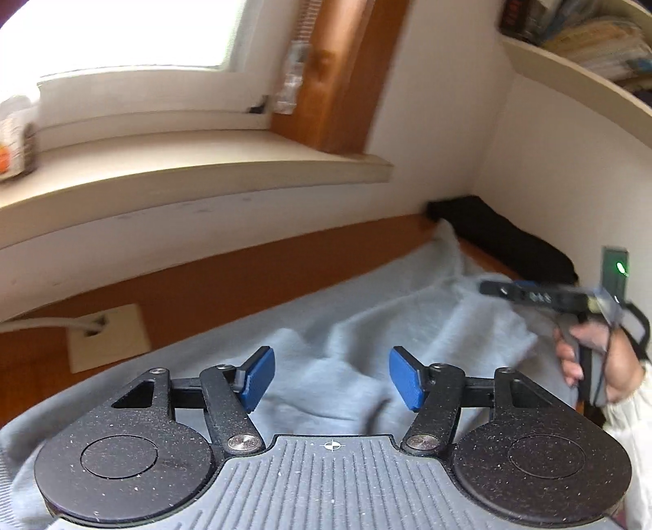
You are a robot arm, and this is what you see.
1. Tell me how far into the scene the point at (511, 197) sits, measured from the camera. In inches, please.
28.7 inches
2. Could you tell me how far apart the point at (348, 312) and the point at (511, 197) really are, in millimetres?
719 millimetres
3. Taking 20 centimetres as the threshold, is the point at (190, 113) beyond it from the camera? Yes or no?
Yes
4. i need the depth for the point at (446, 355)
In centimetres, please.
22.9 centimetres
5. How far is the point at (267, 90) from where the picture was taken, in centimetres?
32.3 centimetres
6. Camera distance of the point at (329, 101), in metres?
0.287 metres
